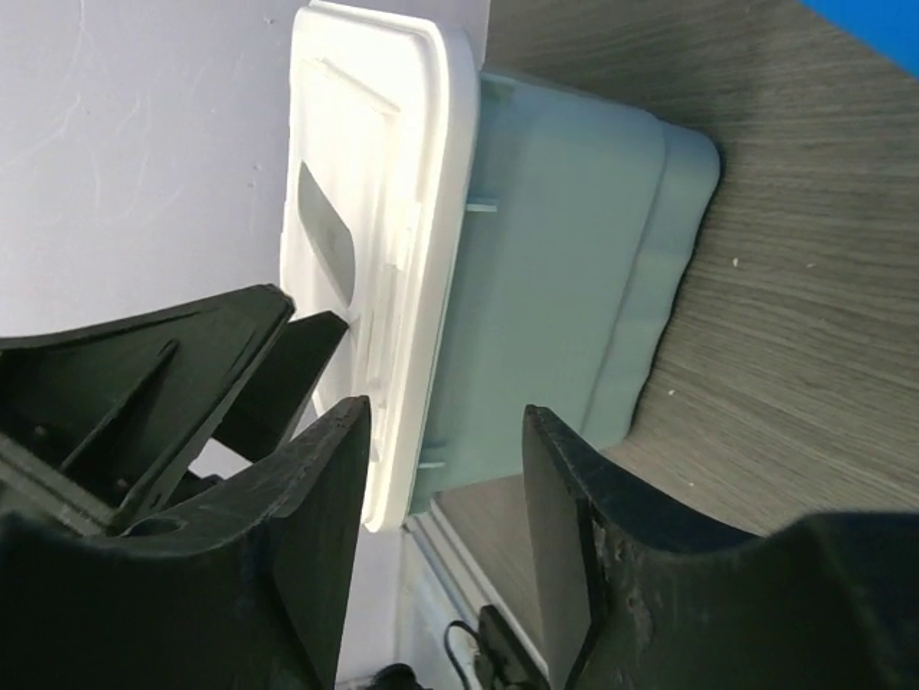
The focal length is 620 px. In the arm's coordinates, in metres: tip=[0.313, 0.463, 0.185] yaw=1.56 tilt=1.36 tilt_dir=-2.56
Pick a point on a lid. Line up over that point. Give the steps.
Lid: pixel (395, 160)
Going straight down, the gripper lands at: (893, 411)
Error right in the picture ≈ -0.068 m
Error up in the picture ≈ 0.087 m
Picture right, in the arm's axes = (cos(yaw), sin(yaw)) = (cos(1.56), sin(1.56)) = (0.011, 1.000)
Picture up, in the arm's axes = (-sin(yaw), cos(yaw)) = (-1.000, 0.011)
Move = error right · picture right + error up · picture up = -0.068 · (0.011, 1.000) + 0.087 · (-1.000, 0.011) = (-0.088, -0.067) m
Goal = tip + move = (0.313, 0.463) + (-0.088, -0.067) = (0.225, 0.396) m
Distance to move = √((-0.088)² + (-0.067)²) = 0.111 m
Already lined up (within 0.02 m)? 0.111 ≥ 0.02, so no
